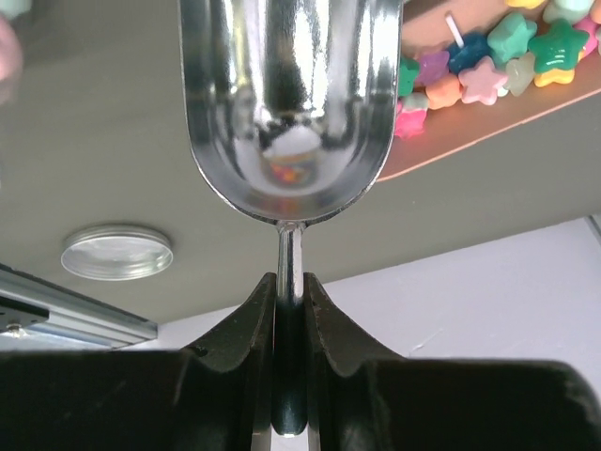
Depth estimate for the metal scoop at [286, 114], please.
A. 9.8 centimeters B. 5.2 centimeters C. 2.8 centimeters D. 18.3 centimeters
A. 9.8 centimeters
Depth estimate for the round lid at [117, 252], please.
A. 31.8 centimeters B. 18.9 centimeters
A. 31.8 centimeters
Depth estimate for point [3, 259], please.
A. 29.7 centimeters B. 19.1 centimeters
A. 29.7 centimeters
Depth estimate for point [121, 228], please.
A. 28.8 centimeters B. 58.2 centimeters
A. 28.8 centimeters
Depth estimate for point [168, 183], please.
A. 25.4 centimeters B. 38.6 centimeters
A. 25.4 centimeters
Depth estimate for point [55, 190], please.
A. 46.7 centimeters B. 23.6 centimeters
B. 23.6 centimeters
